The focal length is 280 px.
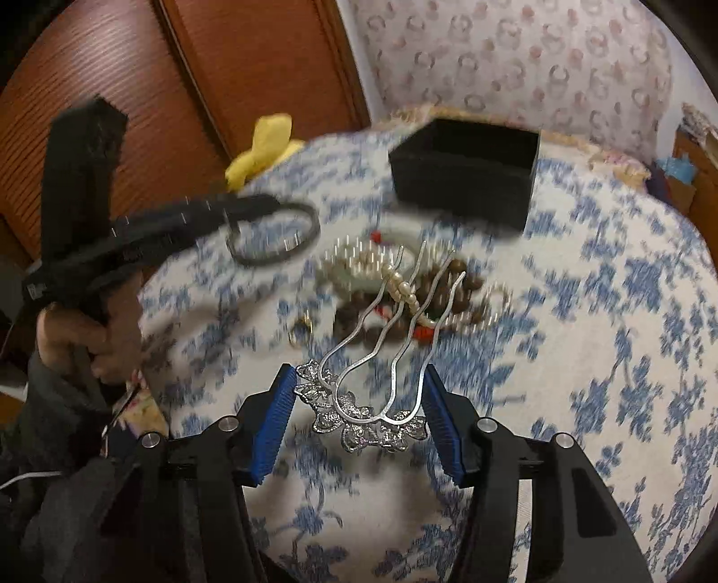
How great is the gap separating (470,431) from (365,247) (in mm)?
164

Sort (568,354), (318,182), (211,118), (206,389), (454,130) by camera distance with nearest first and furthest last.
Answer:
1. (568,354)
2. (206,389)
3. (454,130)
4. (318,182)
5. (211,118)

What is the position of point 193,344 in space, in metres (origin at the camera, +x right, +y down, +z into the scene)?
(-0.149, 0.038, 0.218)

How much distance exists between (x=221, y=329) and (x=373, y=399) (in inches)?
5.76

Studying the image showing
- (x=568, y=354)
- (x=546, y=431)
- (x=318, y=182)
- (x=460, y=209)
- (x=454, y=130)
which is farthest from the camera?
(x=318, y=182)

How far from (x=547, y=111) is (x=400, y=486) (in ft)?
7.145

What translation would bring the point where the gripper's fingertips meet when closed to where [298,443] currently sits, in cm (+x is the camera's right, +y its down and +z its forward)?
(-3.6, 4.8, 1.8)

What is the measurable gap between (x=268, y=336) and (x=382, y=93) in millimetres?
2387

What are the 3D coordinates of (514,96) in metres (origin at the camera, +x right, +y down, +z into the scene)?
(1.075, -1.417, 1.270)

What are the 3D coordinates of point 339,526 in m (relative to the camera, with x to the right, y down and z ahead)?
(-0.010, 0.120, 0.112)

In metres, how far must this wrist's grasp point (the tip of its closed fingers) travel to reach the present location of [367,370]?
0.039

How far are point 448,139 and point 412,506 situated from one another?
0.359 meters

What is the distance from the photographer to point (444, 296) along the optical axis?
16.5cm

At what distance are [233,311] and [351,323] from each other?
117mm

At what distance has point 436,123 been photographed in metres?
0.270

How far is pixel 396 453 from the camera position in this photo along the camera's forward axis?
133 mm

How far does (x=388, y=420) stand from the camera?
0.123 m

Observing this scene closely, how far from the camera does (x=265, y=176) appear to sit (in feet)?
1.335

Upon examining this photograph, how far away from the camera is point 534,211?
214mm

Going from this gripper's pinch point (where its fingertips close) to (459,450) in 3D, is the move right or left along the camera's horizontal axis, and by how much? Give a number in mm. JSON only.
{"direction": "right", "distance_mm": 29}

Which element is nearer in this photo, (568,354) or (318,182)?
(568,354)

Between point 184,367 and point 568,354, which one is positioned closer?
point 568,354

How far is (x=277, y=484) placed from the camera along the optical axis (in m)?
0.133

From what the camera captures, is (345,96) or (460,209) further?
(345,96)

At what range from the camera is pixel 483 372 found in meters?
0.147

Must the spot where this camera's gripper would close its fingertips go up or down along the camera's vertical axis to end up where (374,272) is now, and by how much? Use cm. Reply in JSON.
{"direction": "up", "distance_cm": 5.7}

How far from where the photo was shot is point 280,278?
23.9cm
